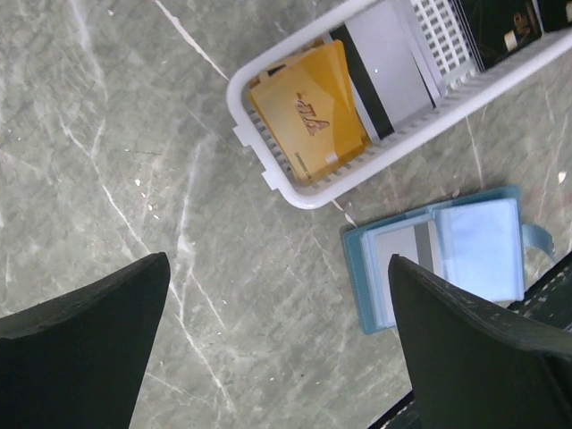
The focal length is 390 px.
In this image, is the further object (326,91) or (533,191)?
(533,191)

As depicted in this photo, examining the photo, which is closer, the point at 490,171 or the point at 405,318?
the point at 405,318

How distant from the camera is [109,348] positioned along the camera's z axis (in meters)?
0.103

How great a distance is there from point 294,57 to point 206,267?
174 millimetres

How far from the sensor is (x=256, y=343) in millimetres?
341

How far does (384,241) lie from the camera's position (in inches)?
12.70

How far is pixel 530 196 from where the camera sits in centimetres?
34.8

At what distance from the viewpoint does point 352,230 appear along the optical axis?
12.72 inches

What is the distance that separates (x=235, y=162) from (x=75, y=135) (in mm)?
115

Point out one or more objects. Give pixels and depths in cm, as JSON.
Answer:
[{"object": "yellow-gold card", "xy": [309, 112], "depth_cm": 26.7}, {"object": "pale grey card", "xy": [393, 54], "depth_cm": 27.5}]

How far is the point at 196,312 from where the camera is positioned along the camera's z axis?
1.065ft

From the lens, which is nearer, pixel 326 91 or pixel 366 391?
pixel 326 91

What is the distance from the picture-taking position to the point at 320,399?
1.206 ft

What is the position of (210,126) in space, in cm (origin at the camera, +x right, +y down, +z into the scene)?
(-5.6, -6.6, 29.0)

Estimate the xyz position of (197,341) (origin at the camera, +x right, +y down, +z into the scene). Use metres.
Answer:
(-0.076, 0.109, 0.332)

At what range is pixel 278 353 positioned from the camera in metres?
0.347

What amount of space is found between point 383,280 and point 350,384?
11.6cm

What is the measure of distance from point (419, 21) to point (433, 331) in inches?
10.25
